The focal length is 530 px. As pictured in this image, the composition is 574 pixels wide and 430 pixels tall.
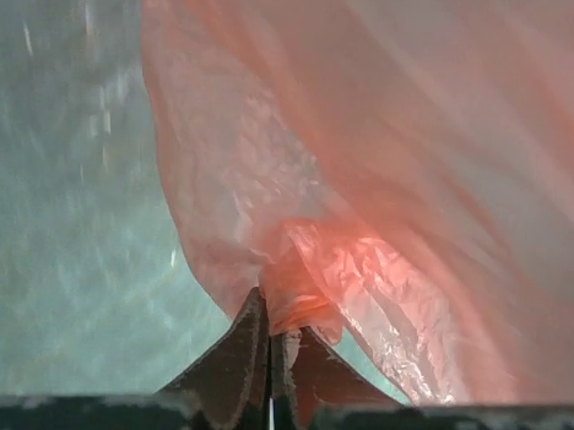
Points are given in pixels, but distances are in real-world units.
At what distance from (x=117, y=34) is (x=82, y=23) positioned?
0.046ft

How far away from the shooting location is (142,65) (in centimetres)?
22.8

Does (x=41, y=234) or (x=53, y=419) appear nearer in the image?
(x=53, y=419)

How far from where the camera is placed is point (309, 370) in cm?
8.5

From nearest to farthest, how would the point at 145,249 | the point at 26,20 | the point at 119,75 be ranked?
the point at 26,20 → the point at 119,75 → the point at 145,249

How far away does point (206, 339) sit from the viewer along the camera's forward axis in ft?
0.957

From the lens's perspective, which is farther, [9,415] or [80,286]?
[80,286]

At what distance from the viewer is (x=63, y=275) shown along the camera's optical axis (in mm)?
240

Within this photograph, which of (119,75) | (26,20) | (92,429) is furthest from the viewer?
(119,75)

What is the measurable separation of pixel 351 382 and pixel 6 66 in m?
0.191

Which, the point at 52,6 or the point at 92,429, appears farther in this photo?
the point at 52,6

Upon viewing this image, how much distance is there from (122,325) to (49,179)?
0.082 meters

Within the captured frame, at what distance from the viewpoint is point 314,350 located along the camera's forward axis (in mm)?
95

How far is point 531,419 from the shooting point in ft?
0.106

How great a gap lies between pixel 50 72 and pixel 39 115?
1.8 cm

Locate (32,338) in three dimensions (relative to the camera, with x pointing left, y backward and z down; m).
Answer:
(0.118, -0.241, 0.057)

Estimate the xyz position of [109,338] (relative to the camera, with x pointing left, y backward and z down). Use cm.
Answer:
(8.9, -26.1, 6.2)

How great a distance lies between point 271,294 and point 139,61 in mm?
144

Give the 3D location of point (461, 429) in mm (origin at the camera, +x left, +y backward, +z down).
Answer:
(-11, -32, 13)

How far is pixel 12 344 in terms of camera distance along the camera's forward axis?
0.237 m

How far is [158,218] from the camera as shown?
25.6 centimetres

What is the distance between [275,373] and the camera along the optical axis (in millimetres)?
87

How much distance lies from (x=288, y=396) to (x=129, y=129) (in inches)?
7.37
